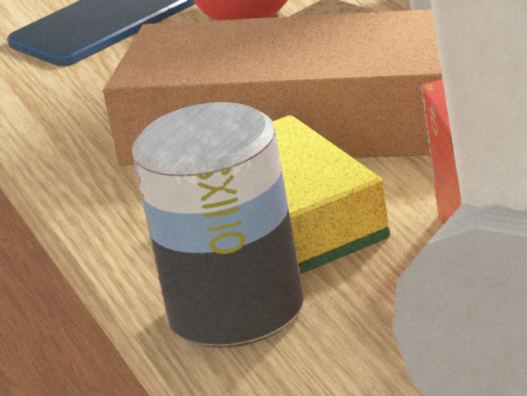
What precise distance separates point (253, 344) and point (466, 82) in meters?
0.343

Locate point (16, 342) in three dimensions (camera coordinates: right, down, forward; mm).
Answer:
(-327, 191, 2767)

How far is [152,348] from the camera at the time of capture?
1103 millimetres

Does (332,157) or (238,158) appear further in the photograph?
(332,157)

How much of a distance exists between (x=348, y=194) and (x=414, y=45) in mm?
149

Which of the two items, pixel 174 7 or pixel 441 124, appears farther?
pixel 174 7

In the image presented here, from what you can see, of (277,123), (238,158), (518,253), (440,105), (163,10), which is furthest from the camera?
(163,10)

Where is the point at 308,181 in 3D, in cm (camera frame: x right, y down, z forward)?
(2.5, -0.9, 115.7)

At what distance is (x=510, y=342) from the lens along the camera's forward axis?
804mm

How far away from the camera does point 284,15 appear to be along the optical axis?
145.5 cm

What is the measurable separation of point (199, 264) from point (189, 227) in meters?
0.022

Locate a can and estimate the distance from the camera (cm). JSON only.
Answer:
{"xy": [219, 223], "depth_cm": 105.2}

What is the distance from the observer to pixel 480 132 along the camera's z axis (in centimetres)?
78.7

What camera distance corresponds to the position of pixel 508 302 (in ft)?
2.606

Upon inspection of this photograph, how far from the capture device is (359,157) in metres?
1.253

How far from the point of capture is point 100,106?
1373 mm

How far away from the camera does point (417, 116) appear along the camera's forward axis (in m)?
1.230

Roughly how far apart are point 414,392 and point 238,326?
105mm
